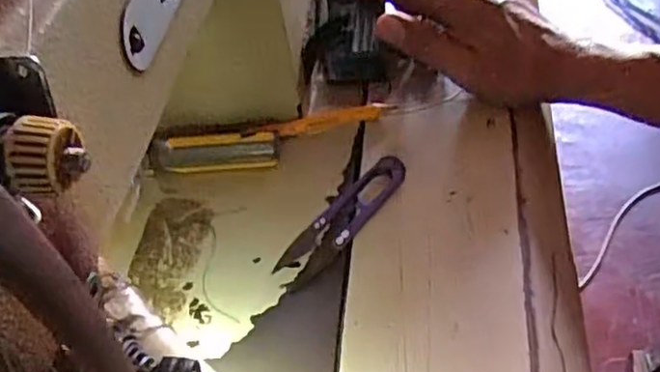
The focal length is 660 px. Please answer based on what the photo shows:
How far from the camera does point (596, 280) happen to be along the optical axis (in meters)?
1.261

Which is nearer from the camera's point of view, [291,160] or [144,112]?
[144,112]

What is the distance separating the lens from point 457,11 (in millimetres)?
413

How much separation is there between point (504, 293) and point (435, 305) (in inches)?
1.45

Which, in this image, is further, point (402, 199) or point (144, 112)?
point (402, 199)

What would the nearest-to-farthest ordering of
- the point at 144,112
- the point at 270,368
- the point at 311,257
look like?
1. the point at 144,112
2. the point at 270,368
3. the point at 311,257

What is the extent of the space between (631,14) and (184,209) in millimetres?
1795

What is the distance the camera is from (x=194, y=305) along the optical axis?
34.5 cm

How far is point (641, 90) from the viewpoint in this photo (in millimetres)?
420

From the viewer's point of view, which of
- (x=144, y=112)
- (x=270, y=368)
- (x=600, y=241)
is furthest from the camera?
(x=600, y=241)

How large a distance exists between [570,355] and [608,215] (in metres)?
1.141

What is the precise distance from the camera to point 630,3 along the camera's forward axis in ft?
6.338

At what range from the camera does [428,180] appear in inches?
15.54

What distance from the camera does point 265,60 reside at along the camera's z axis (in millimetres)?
411

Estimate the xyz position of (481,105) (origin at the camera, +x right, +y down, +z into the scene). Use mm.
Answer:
(96, -50, 424)

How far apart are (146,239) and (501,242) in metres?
0.200

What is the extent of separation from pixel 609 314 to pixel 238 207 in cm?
102.6

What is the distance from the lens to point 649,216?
135.6 cm

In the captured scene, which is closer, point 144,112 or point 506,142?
point 144,112

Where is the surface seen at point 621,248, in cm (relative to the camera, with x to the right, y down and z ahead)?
(58.0, 12.6, 130.3)

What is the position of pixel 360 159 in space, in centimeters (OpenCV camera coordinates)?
(1.8, -1.5, 40.6)

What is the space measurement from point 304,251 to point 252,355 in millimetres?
67

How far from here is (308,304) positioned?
1.127 ft
